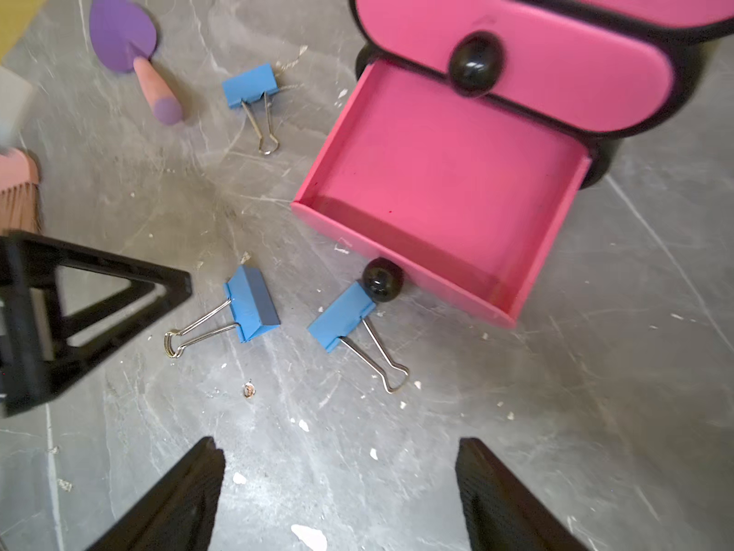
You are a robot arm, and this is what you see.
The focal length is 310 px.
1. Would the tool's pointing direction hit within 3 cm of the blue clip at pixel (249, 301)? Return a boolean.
False
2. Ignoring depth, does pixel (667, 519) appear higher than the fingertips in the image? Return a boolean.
False.
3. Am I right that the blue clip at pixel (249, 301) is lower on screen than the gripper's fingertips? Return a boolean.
False.
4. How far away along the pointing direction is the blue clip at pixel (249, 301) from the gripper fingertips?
About 0.150 m.
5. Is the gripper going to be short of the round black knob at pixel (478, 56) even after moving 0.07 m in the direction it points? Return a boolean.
True
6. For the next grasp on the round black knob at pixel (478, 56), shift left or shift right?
Right.
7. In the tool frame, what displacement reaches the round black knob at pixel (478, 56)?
0.076 m right, 0.112 m up and 0.136 m forward.
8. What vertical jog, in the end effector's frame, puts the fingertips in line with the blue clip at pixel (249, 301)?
0.039 m down.
